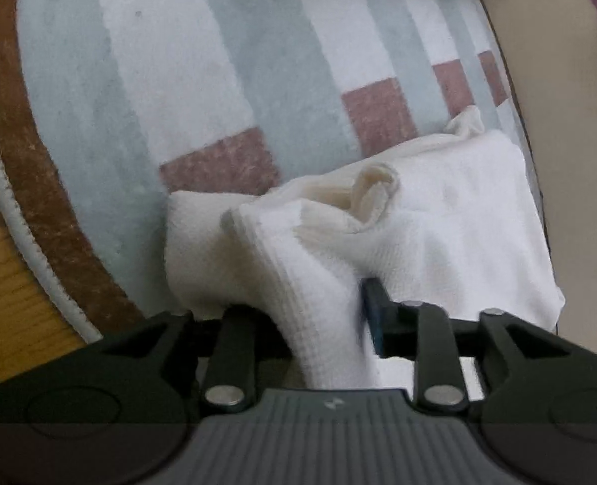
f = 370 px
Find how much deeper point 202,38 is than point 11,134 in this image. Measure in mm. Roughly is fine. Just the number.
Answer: 46
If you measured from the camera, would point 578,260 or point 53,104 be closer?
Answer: point 53,104
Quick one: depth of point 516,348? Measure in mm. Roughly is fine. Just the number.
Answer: 72
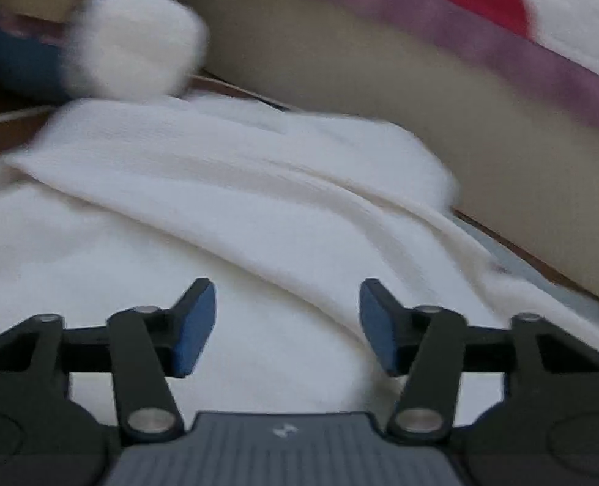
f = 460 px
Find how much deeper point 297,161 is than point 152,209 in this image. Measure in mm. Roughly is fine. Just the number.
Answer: 72
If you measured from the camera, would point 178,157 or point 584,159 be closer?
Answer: point 178,157
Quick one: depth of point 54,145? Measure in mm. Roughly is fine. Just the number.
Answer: 282
